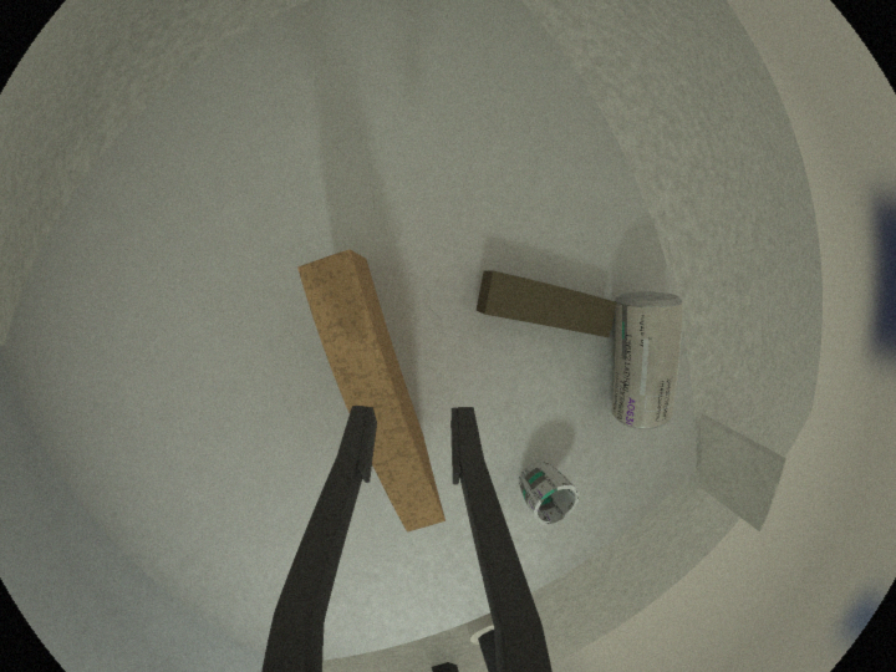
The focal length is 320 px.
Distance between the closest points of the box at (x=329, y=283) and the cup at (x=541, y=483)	110 millimetres
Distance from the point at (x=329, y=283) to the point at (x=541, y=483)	250 millimetres
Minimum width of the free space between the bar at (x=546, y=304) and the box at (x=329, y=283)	72 millimetres
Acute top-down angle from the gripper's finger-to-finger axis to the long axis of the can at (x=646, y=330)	83 deg
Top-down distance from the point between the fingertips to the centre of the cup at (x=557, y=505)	205 millimetres
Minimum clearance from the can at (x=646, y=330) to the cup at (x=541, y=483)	75 millimetres
